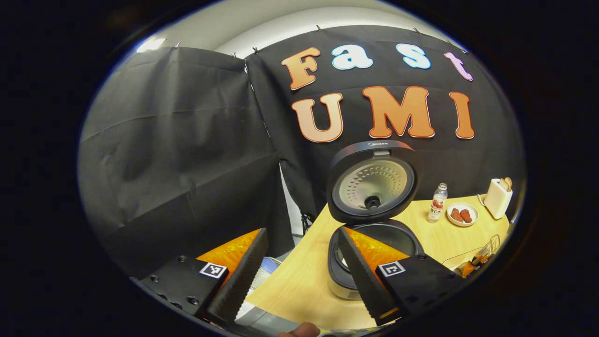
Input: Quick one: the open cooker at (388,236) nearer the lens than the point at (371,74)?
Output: Yep.
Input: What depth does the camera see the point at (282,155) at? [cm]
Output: Approximately 112 cm.
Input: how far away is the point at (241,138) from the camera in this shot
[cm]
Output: Approximately 84 cm.
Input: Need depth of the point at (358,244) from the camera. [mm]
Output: Approximately 104 mm.
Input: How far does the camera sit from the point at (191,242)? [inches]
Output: Approximately 18 in.
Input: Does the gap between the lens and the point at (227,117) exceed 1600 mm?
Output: Nope.
